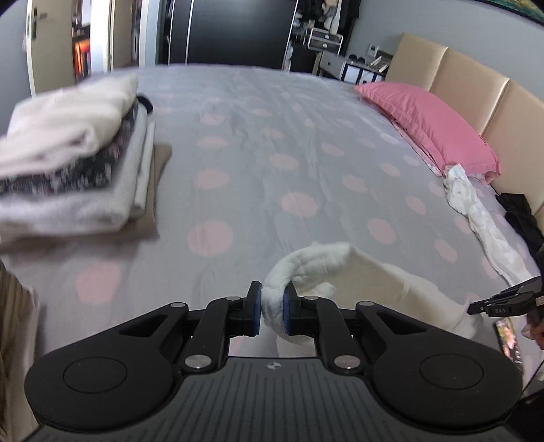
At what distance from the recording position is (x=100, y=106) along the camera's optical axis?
10.67 inches

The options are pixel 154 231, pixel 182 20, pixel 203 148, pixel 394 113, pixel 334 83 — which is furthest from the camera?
pixel 182 20

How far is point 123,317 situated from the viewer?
0.865ft

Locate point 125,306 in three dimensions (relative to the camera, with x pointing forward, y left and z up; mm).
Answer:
(274, 192, -102)

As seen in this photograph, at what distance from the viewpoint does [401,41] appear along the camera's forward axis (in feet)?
4.16

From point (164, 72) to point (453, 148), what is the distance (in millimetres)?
1354

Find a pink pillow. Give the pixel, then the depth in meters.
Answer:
[428, 126], 0.849 meters

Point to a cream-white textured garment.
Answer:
(367,275)

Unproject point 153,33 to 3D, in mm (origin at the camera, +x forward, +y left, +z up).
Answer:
(1547, 1063, 1706)

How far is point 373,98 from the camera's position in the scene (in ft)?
3.56

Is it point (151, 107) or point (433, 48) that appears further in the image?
point (433, 48)

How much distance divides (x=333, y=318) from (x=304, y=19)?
9.101 feet

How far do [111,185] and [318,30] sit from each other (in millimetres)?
2635

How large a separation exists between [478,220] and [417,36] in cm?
143.5

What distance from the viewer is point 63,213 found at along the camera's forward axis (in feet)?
0.79

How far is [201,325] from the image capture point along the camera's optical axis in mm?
78

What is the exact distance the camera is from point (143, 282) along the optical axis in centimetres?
30.4

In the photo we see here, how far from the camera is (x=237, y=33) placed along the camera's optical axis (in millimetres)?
1773

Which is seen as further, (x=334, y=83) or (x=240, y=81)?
(x=334, y=83)
